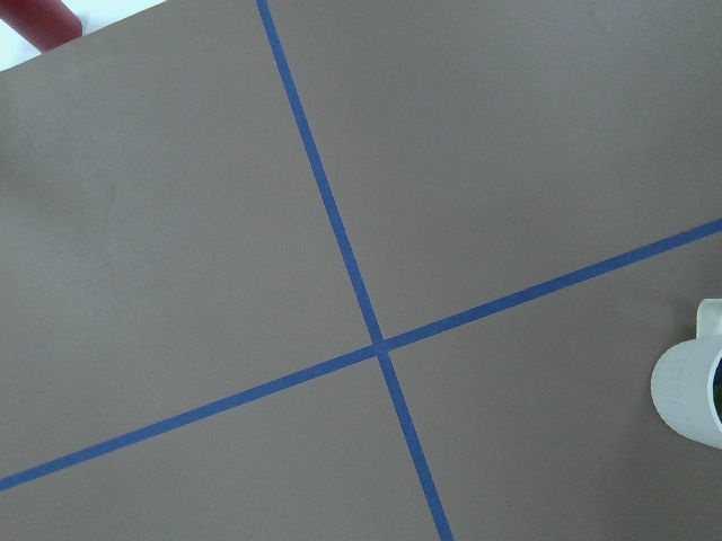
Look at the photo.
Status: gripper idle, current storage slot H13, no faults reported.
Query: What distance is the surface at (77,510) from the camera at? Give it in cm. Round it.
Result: The depth is 45 centimetres.
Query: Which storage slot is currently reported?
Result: The current storage slot is H13.
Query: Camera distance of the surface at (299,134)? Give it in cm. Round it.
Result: It's about 49 centimetres away.
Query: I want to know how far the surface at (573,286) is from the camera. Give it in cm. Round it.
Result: It's about 43 centimetres away.
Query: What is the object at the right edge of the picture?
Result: A white mug
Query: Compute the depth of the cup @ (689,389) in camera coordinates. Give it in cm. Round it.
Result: I'd say 34 centimetres.
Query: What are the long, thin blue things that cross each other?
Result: Straight lines marked on the grey surface
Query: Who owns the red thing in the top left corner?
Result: I can't tell from the photo who owns it.
